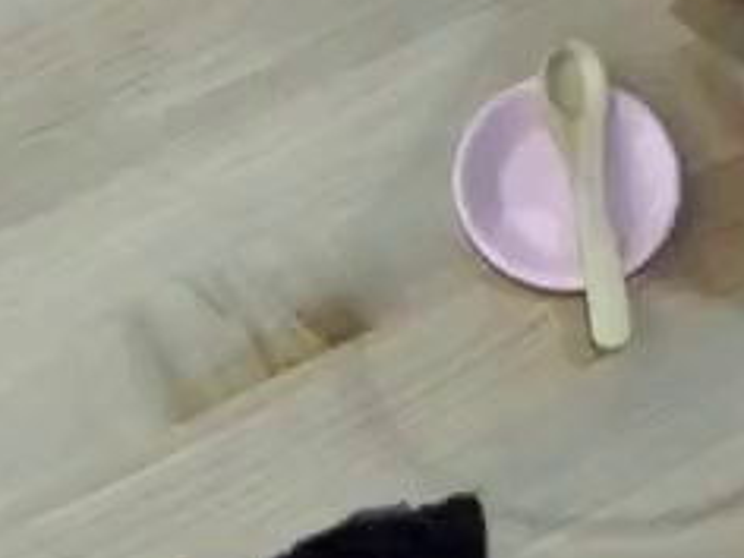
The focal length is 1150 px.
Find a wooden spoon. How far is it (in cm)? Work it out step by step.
Location: (584, 187)
Opposite edges: (566, 39), (626, 342)
Apparent size = √((626 − 566)² + (342 − 39)²) = 309 px
Actual size ≈ 11.1 cm
Distance from the camera = focal length × actual size / apparent size = 1150 × 11.1 / 309 = 41.3 cm
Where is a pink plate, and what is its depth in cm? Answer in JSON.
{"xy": [515, 203], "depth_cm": 40.6}
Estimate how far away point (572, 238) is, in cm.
40.2
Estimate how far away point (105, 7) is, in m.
0.420
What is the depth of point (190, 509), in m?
0.389
